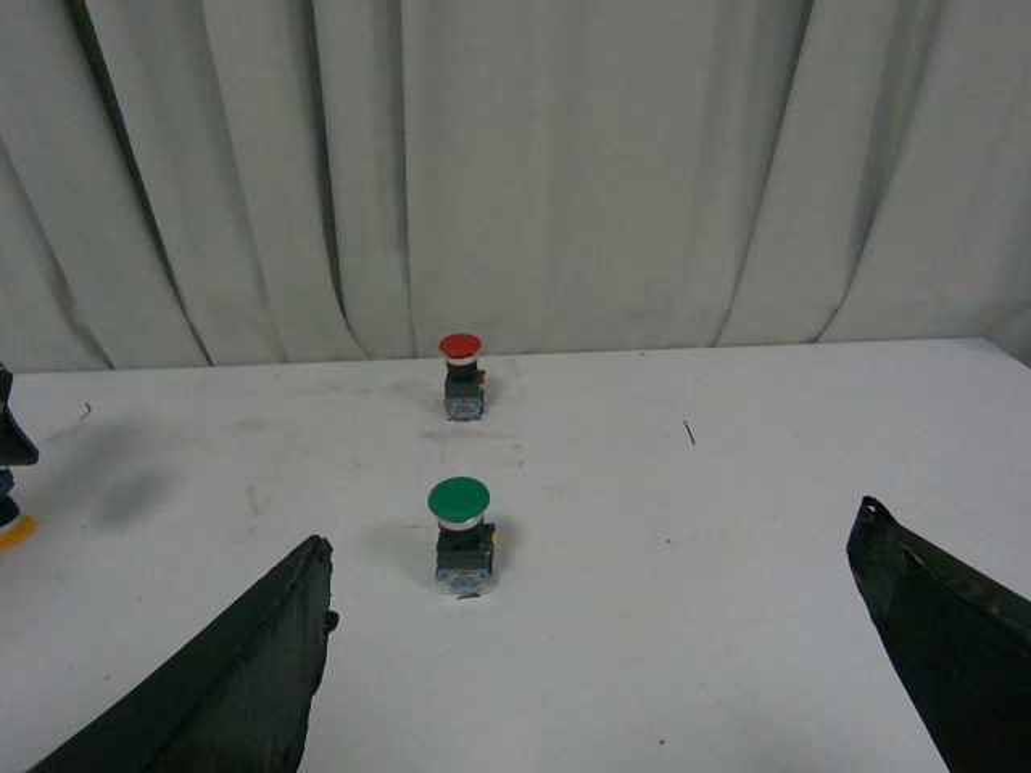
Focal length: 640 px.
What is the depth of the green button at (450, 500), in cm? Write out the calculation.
Actual size ~ 3.6 cm
Edge pixels: (429, 500), (488, 500)
Apparent size = 488 - 429 = 59 px
Depth = focal length * actual size / apparent size = 640 * 3.6 / 59 = 39.1 cm
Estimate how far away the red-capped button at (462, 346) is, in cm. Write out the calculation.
Actual size ~ 3.6 cm
Edge pixels: (440, 346), (480, 346)
Apparent size = 480 - 440 = 40 px
Depth = focal length * actual size / apparent size = 640 * 3.6 / 40 = 57.6 cm
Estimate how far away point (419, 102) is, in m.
0.543
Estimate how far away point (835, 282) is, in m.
0.659
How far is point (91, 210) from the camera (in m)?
0.585
